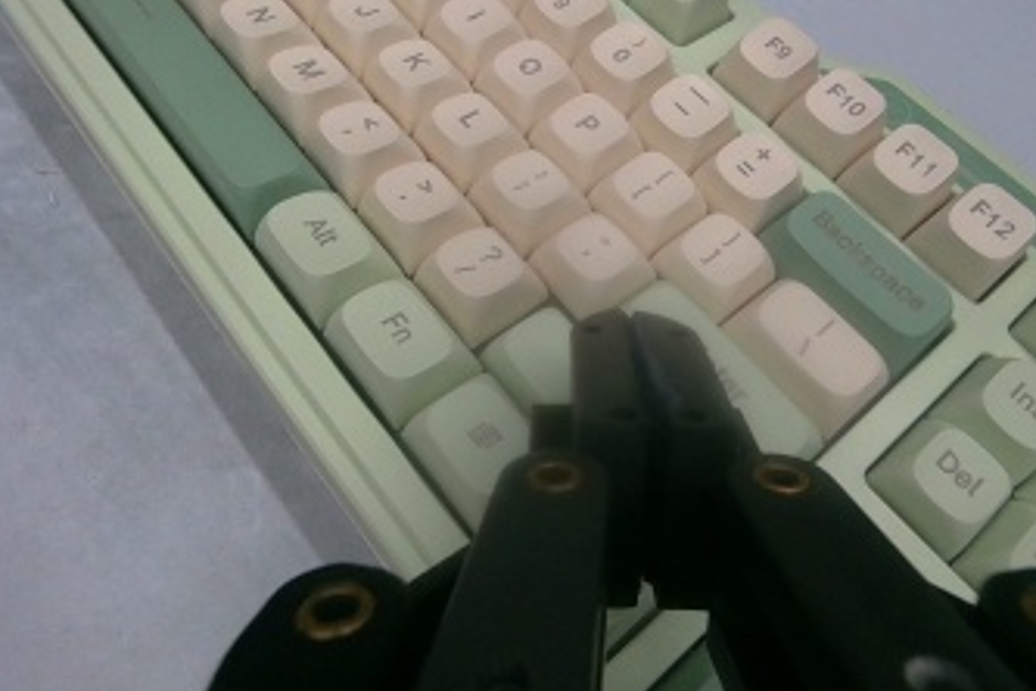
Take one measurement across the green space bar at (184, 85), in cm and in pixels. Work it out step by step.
Physical span: about 1.7 cm
Edges: (152, 110), (222, 58)
Apparent span = sqrt((222 - 152)^2 + (110 - 58)^2) = 87 px
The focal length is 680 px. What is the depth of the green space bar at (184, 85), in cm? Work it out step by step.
Depth = focal length * physical span / apparent span = 680 * 1.7 / 87 = 13.3 cm
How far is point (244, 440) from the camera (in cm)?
12.7
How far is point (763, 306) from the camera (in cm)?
12.0
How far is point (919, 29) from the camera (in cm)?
22.5
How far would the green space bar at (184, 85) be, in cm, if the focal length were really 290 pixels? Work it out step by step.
Depth = focal length * physical span / apparent span = 290 * 1.7 / 87 = 5.7 cm
